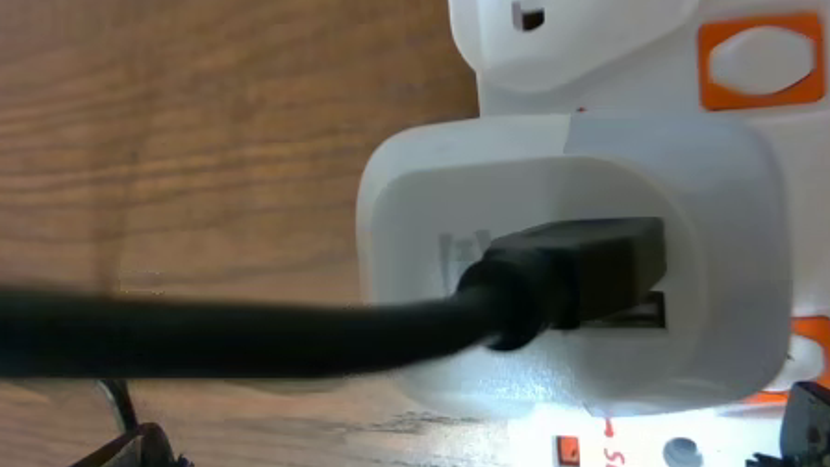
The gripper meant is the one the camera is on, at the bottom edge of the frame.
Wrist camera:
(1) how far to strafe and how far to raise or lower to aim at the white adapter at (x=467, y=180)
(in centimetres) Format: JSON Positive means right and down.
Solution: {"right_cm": 0.2, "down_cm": -4.1}
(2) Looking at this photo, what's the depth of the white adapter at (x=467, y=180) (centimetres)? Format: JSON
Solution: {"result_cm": 9.0}
